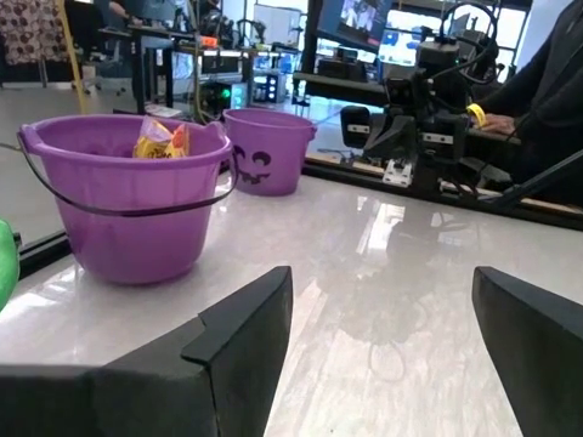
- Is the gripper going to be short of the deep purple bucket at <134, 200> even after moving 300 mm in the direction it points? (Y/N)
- N.
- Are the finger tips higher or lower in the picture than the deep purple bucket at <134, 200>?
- Lower.
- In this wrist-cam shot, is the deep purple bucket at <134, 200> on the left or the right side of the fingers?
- Left.
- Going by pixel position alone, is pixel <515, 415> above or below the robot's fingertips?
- Below.
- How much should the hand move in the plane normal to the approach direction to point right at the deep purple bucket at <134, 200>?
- Left: 183 mm and down: 35 mm.
